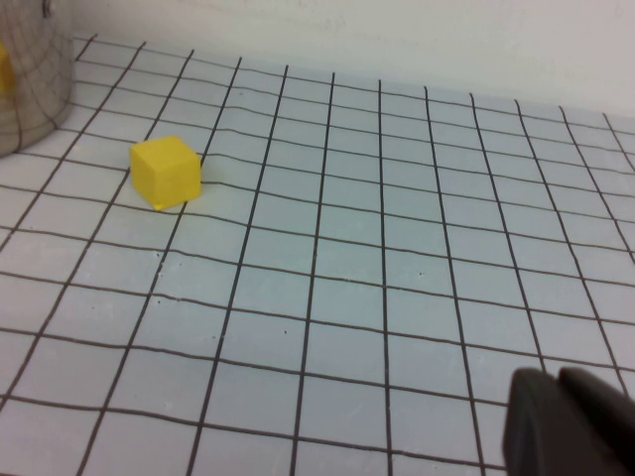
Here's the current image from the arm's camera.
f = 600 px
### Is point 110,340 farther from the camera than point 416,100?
no

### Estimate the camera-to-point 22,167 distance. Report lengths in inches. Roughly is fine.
19

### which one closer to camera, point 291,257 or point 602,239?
point 291,257

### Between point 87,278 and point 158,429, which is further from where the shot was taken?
point 87,278

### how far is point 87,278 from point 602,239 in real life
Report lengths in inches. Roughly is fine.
17

